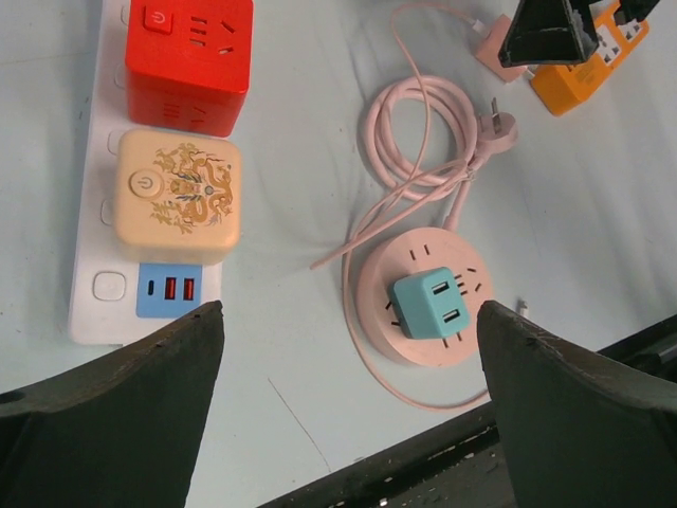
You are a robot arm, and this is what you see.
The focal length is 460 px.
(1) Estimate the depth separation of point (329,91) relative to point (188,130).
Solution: 0.077 m
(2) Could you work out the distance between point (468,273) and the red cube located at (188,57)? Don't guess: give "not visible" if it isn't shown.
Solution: 0.230 m
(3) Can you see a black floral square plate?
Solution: No
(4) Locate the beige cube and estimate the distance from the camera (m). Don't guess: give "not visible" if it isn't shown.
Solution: (179,196), 0.215 m
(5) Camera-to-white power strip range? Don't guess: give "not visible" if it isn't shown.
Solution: 0.252 m
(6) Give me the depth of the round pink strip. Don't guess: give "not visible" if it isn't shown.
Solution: 0.311 m
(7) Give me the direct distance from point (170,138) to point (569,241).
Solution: 0.355 m
